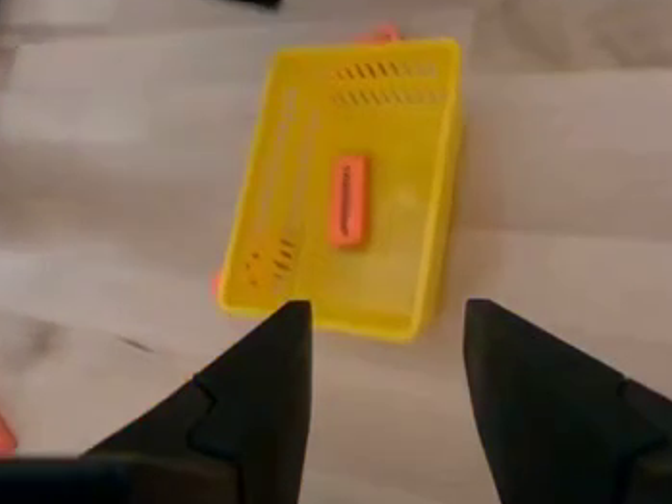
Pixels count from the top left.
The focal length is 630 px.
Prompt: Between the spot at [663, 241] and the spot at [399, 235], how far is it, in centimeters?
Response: 13.5 centimeters

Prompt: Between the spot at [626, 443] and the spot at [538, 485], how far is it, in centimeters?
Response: 2.1 centimeters

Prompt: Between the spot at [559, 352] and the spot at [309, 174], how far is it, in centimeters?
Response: 30.7 centimeters

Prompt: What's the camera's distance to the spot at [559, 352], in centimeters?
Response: 8.4 centimeters

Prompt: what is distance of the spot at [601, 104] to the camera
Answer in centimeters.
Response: 32.8 centimeters

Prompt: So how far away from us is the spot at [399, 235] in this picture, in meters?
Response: 0.360 meters

